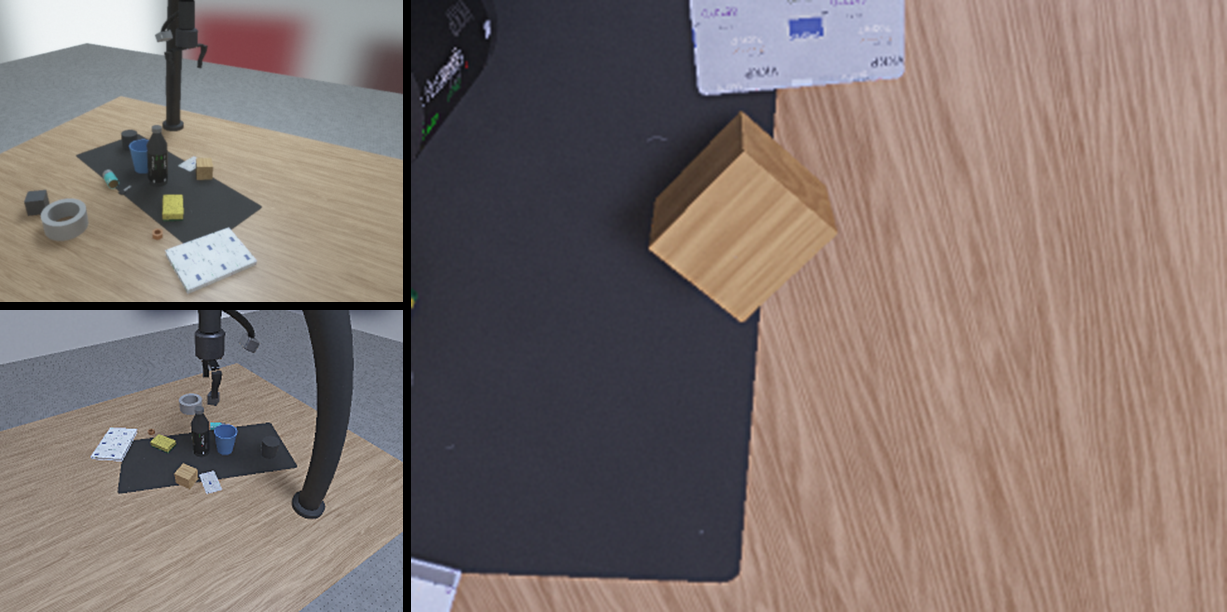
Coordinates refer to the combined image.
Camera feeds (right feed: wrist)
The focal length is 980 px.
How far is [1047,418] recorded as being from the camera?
50.7 centimetres

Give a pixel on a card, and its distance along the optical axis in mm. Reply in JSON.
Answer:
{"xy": [796, 20], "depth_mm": 395}

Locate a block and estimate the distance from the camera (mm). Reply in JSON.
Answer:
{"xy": [743, 218], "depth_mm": 384}

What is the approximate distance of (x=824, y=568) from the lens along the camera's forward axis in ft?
1.790

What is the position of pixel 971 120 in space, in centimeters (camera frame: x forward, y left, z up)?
(42.6, -6.5, 7.9)

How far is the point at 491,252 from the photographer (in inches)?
17.09

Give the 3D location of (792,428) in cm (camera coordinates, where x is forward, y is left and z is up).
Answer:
(49.8, 1.4, -6.2)

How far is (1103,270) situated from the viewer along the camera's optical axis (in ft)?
1.536

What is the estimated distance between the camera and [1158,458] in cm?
52.6

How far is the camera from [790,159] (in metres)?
0.418

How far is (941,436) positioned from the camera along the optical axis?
508mm

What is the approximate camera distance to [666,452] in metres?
0.498
